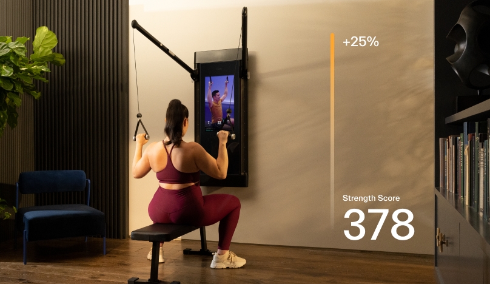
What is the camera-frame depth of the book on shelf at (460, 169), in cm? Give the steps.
Edges: (460, 133), (460, 197)
True size across the line of sight ≈ 32.7 cm
Size in pixels = 197 − 133 = 64 px
Focal length ≈ 430 px
Distance = focal length × true size ÷ size in pixels = 430 × 32.7 ÷ 64 = 219.7 cm
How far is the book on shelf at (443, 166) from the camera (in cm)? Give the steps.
Edges: (443, 137), (443, 189)
True size across the line of sight ≈ 33.3 cm
Size in pixels = 189 − 137 = 52 px
Distance = focal length × true size ÷ size in pixels = 430 × 33.3 ÷ 52 = 275.4 cm
